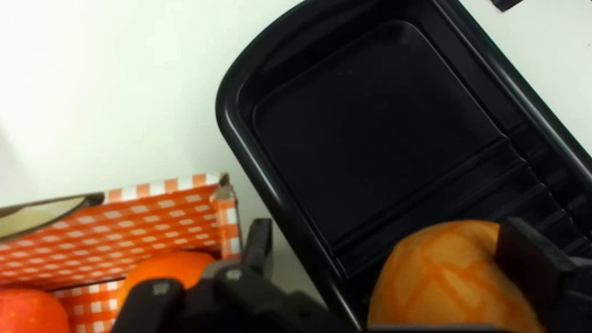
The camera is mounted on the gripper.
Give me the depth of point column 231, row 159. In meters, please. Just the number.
0.261
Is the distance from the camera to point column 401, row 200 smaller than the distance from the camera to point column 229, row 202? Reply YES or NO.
NO
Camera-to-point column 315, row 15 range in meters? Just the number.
0.245
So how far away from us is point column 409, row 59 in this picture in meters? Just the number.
0.262
